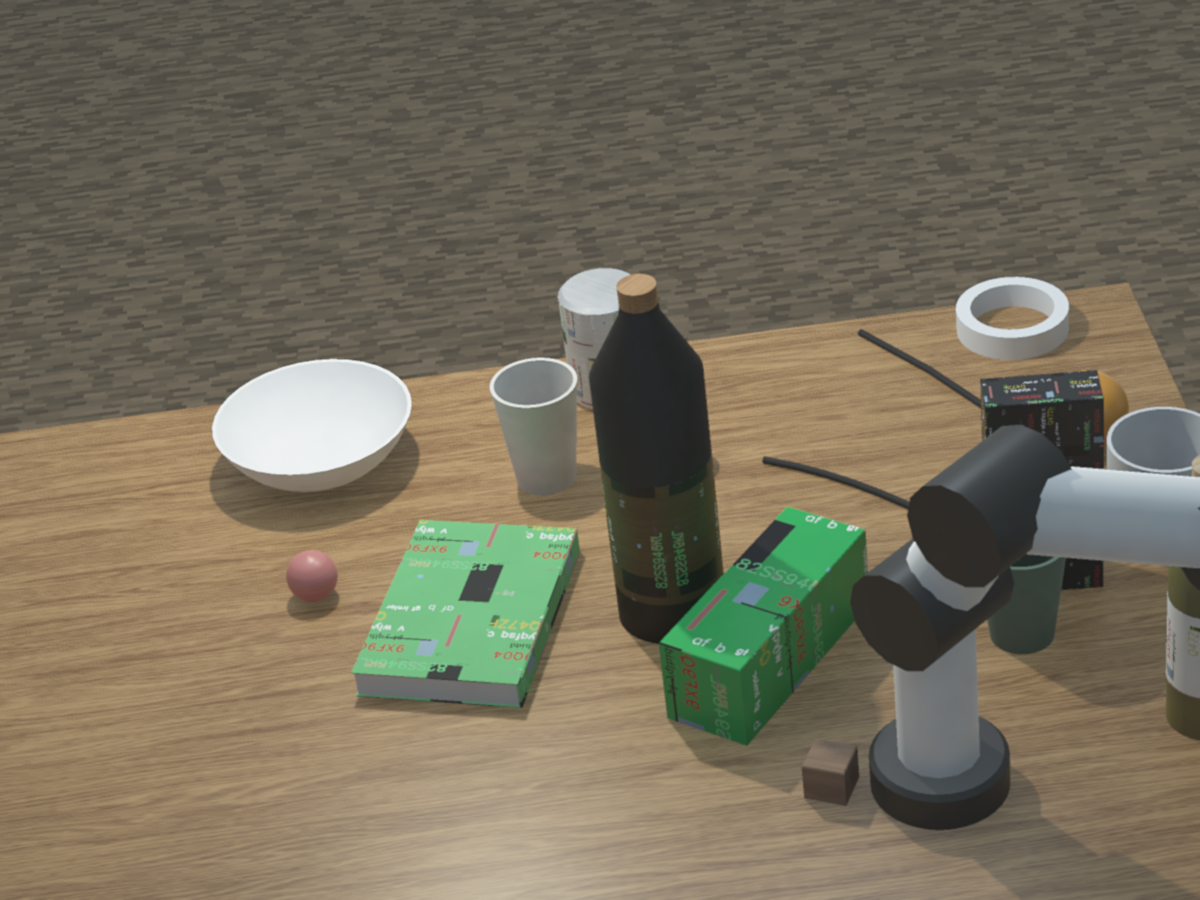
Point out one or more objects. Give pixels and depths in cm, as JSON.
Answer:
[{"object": "block", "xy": [830, 772], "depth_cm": 201.6}, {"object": "cup", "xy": [539, 422], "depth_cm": 233.3}]

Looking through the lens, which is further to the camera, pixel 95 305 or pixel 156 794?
pixel 95 305

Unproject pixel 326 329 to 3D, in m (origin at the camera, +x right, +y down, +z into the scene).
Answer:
(-0.430, -0.190, 4.352)

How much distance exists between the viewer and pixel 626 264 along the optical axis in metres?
4.418

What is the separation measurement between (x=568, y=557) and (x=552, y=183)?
2.438 m

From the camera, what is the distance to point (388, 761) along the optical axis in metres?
2.125

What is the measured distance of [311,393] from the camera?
2506 millimetres

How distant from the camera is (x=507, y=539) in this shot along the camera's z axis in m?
2.300

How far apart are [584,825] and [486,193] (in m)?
2.708

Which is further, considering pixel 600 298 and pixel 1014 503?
pixel 600 298

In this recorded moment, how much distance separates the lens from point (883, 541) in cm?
228.6

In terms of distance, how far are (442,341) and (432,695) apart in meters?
2.146

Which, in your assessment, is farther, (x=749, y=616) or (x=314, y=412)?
(x=314, y=412)

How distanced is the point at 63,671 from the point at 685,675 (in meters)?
0.529

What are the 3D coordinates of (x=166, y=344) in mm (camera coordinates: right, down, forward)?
(-684, -166, 4364)

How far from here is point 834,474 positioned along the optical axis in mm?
2358

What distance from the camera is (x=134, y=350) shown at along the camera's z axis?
435.9 cm

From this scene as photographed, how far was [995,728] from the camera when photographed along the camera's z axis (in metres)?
2.032
